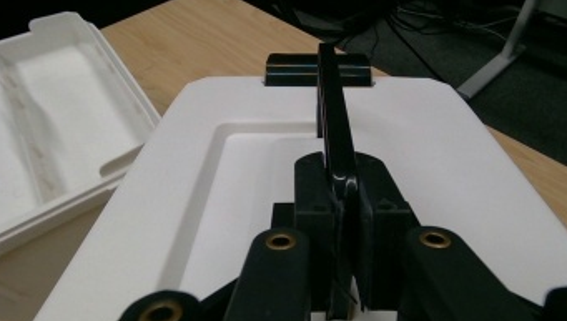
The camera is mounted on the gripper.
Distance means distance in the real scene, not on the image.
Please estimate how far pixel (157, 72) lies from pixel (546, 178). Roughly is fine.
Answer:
514 mm
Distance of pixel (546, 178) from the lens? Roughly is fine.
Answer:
377 mm
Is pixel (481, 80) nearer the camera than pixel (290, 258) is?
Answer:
No
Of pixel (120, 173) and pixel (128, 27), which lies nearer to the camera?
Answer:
Pixel (120, 173)
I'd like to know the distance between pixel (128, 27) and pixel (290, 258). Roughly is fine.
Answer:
648 mm
